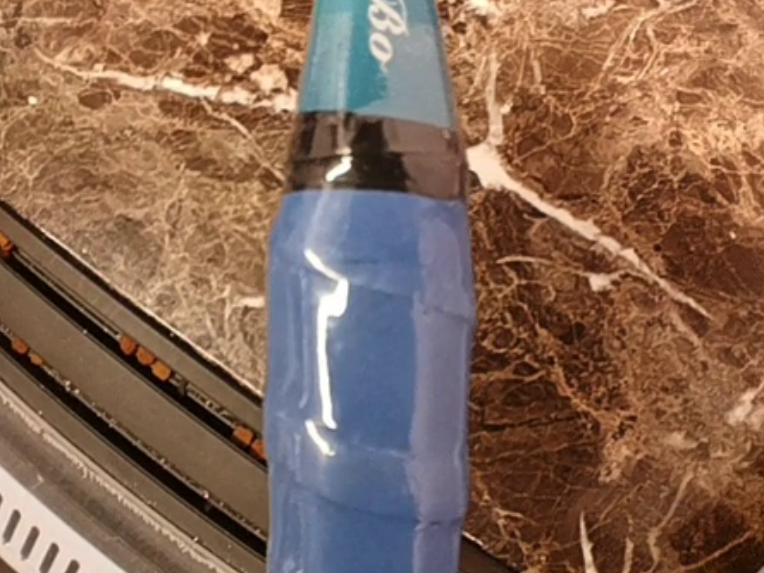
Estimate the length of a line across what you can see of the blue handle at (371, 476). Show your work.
Actual size ≈ 2.5 cm
Edge pixels: (270, 474), (466, 479)
Apparent size = √((466 - 270)² + (479 - 474)²) = 196 px
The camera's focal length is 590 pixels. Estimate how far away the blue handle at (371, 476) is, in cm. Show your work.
Depth = focal length · actual size / apparent size = 590 · 2.5 / 196 = 7.5 cm
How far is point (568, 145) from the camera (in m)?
0.193
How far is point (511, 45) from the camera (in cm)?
19.3
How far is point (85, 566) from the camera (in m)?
0.208
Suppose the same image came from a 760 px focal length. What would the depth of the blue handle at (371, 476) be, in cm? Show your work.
Depth = focal length · actual size / apparent size = 760 · 2.5 / 196 = 9.7 cm
